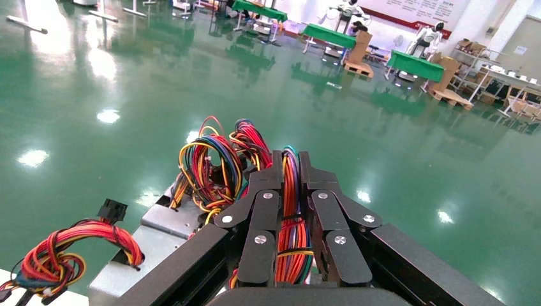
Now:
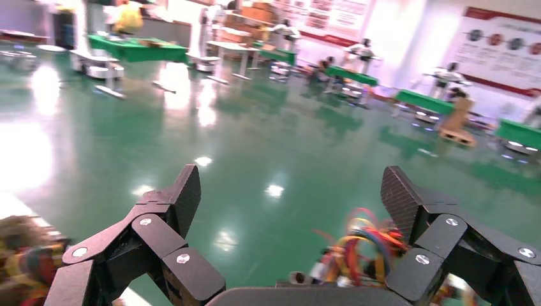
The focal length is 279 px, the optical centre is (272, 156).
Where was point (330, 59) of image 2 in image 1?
out of view
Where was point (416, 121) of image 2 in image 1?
[324, 56]
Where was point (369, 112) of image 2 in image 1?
[280, 49]
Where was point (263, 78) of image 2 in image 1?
[162, 14]
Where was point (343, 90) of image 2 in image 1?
[254, 26]
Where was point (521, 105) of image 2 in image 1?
[409, 37]
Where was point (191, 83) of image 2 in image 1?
[68, 20]
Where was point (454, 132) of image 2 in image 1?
[357, 65]
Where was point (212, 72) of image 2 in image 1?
[95, 7]
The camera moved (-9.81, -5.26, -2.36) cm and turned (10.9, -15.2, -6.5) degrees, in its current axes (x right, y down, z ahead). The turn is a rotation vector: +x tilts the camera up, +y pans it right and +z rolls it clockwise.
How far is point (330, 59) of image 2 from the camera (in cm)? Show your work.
Match in image 1: out of view, so can't triangulate
Estimated depth ≈ 542.6 cm
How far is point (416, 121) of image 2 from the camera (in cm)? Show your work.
Match in image 1: (324, 56)
Lens distortion: small
Without the rotation = (324, 56) rotated by (-10.9, 15.2, 6.5) degrees = (411, 117)
Disparity in x = 411 − 416 = -5 px, too small to triangulate
Estimated depth ≈ 455.7 cm
